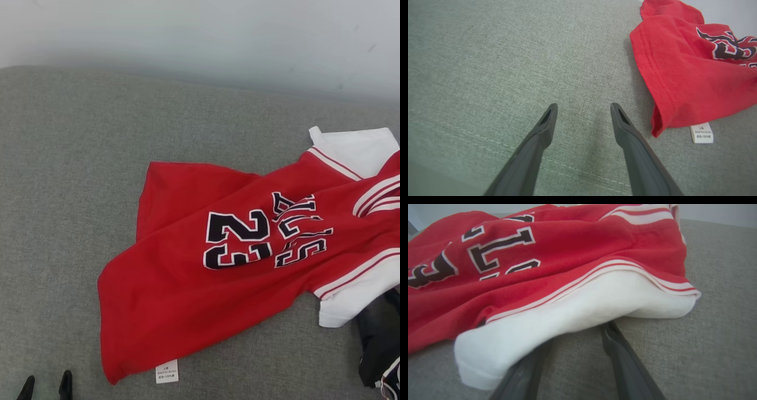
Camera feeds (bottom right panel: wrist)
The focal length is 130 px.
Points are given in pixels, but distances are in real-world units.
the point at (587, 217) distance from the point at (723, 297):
5.4 inches
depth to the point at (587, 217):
5.2 inches
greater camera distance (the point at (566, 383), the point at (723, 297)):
the point at (723, 297)
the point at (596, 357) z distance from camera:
3.0 inches
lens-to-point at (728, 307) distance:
3.6 inches
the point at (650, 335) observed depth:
3.3 inches
